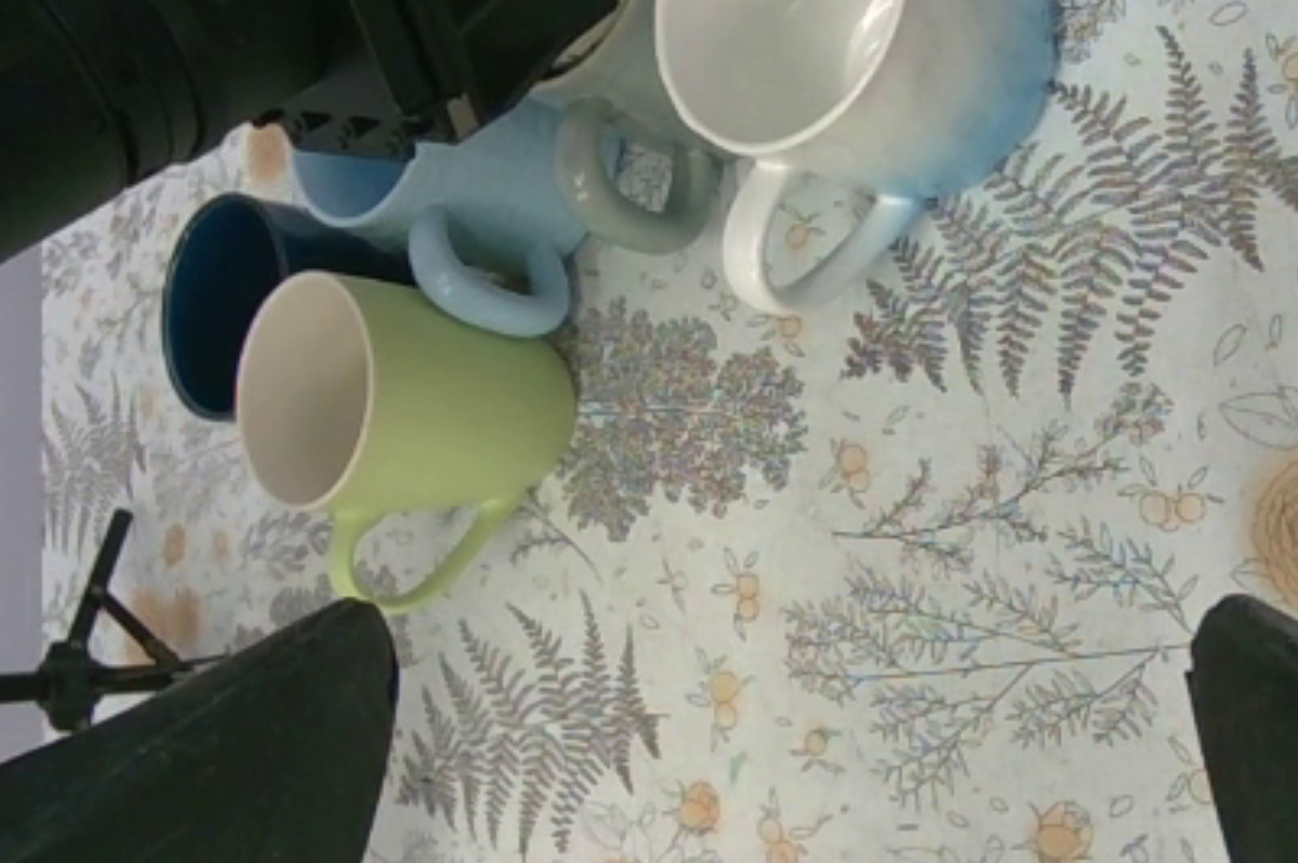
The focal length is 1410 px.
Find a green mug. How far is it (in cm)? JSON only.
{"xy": [407, 410], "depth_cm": 46.3}
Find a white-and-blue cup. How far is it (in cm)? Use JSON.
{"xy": [848, 17], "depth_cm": 45.6}
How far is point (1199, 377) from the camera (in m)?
0.388
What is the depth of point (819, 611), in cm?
46.4
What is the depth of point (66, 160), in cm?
27.2
